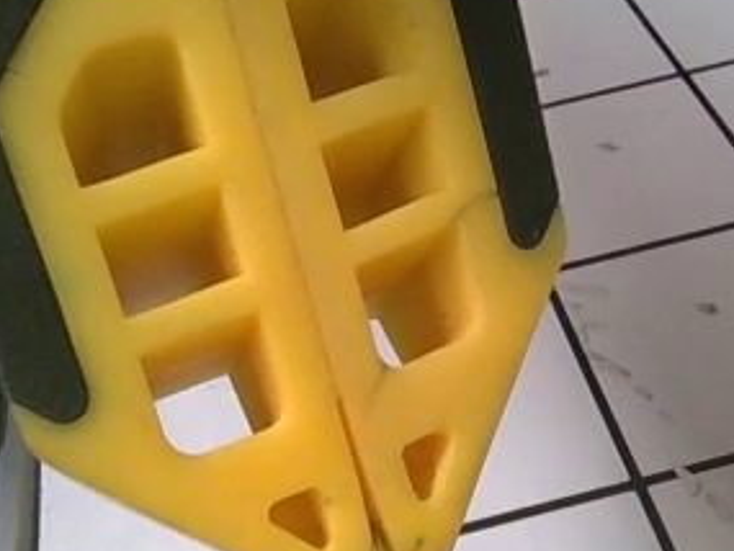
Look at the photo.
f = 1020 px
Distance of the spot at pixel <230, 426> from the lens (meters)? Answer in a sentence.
The camera sees the spot at pixel <230, 426> at a depth of 0.363 m.
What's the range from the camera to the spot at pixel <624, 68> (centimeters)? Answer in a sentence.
The camera sees the spot at pixel <624, 68> at a depth of 47.8 cm.
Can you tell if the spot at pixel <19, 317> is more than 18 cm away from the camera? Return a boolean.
false
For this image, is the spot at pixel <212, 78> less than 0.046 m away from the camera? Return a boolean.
false
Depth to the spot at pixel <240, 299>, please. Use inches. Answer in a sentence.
From where the picture was taken, the spot at pixel <240, 299> is about 3.3 in away.
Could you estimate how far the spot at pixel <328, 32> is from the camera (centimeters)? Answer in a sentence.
The camera is separated from the spot at pixel <328, 32> by 9.1 cm.
